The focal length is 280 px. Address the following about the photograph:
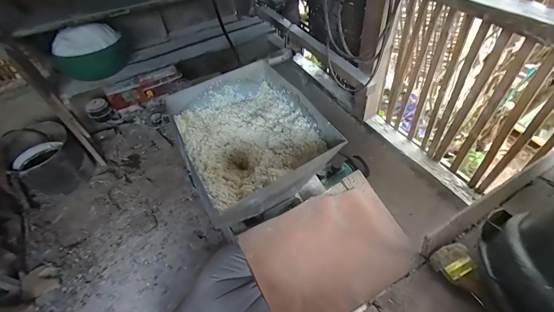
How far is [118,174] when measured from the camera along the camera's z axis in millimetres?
1912

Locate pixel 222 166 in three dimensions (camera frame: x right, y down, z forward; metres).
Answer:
(-0.100, 0.020, 0.522)

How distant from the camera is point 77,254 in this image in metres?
1.57

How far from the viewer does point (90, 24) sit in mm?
1565

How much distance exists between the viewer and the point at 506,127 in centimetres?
88.8

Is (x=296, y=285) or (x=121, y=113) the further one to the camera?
(x=121, y=113)

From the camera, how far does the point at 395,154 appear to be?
1.27 m

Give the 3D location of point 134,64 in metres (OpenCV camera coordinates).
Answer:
(-0.911, -0.587, 1.820)

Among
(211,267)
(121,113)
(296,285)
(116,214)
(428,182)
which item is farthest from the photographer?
(121,113)

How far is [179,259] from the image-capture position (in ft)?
4.97

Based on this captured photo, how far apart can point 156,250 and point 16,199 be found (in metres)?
1.04

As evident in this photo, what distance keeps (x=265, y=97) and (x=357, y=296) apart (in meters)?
0.42

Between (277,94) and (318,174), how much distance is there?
0.885 feet

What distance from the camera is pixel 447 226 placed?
0.57m

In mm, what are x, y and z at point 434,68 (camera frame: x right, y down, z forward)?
(565, -314, 1021)

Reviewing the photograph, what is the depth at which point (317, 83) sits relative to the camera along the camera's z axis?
1.62m

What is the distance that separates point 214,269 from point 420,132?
98.4cm

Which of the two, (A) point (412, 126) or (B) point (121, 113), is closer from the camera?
(A) point (412, 126)

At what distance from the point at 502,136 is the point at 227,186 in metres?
0.92

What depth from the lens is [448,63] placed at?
3.169 feet

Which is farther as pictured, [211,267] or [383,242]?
[211,267]

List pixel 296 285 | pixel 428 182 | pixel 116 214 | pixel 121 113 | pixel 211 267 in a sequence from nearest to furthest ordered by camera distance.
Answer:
pixel 296 285
pixel 211 267
pixel 428 182
pixel 116 214
pixel 121 113

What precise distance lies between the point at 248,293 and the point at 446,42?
1041 mm
